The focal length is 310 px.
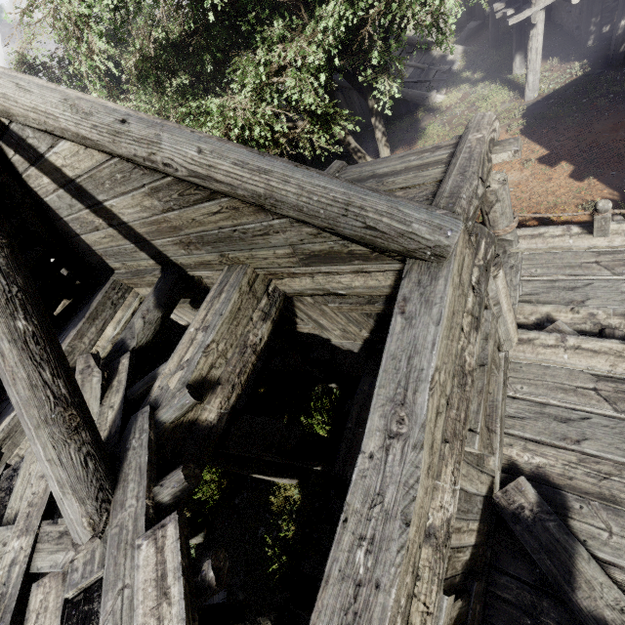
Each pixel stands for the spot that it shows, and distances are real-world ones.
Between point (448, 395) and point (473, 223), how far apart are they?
1.57 meters

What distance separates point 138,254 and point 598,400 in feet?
22.8

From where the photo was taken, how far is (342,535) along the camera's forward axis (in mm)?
1879

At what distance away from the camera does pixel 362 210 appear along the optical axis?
2424mm

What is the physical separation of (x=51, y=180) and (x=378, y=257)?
438 centimetres

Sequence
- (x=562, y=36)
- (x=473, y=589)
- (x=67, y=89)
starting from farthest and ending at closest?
(x=562, y=36) > (x=473, y=589) > (x=67, y=89)

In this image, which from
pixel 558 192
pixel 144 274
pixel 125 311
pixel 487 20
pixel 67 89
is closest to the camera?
pixel 67 89

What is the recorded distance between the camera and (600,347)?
13.8 feet

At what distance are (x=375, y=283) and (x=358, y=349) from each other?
298cm

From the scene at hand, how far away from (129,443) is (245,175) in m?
2.72

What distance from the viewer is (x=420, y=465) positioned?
193 centimetres

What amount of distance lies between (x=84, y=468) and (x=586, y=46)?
19.3 metres

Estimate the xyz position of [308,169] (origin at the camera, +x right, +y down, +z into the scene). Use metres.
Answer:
(-0.04, -1.17, 2.56)

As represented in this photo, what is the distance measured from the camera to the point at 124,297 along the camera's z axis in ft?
21.2

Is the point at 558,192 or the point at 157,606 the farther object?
the point at 558,192

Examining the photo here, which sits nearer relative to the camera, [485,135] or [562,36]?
[485,135]

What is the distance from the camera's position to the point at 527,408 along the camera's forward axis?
169 inches

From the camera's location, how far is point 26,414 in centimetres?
257

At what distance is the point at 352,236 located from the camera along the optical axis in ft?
8.80

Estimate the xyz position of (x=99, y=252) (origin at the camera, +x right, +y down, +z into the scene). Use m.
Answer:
(-4.00, -1.12, 5.85)

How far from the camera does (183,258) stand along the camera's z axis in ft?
15.2

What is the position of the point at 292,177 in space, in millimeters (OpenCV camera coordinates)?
(-159, -1075, 2484)

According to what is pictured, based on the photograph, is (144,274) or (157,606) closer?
(157,606)
